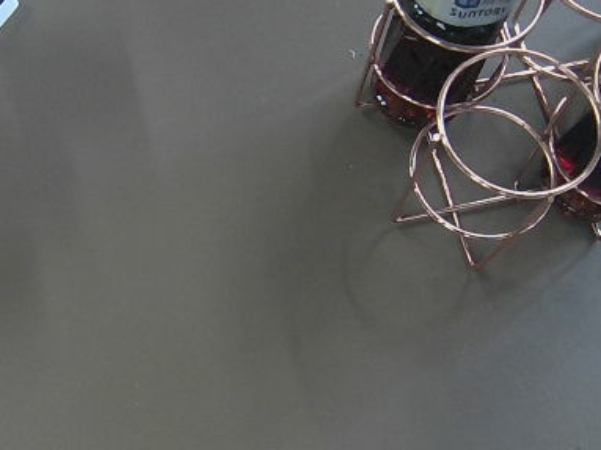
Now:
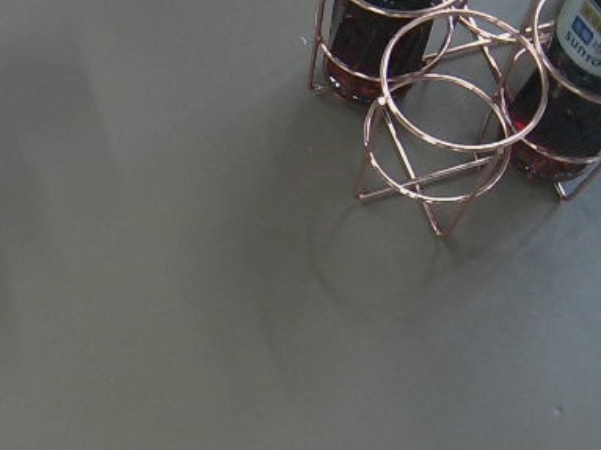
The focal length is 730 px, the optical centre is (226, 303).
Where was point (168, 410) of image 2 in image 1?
[198, 424]
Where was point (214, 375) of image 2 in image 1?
[241, 385]
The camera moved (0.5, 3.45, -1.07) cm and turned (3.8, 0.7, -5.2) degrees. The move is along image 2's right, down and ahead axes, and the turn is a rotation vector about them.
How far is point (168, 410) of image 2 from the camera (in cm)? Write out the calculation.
In image 1: (198, 424)
Lens distortion: small
Corrected for the turn = (198, 424) rotated by (-3.8, -0.7, 5.2) degrees = (175, 471)
Parallax in y = 471 − 410 = 61 px
Pixels from centre = 471 − 303 = 168 px
Depth = (focal length × move down − pixels from centre × move ahead) ÷ parallax = (730 × 3.45 − 168 × (-1.07)) ÷ 61 = (2518.5 − (-179.76)) ÷ 61 = 2698.26 ÷ 61 = 44.2 cm
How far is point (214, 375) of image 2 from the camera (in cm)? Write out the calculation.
In image 1: (241, 385)
Lens distortion: small
Corrected for the turn = (241, 385) rotated by (-3.8, -0.7, 5.2) degrees = (222, 435)
Parallax in y = 435 − 375 = 60 px
Pixels from centre = 435 − 303 = 132 px
Depth = (focal length × move down − pixels from centre × move ahead) ÷ parallax = (730 × 3.45 − 132 × (-1.07)) ÷ 60 = (2518.5 − (-141.24)) ÷ 60 = 2659.74 ÷ 60 = 44.3 cm
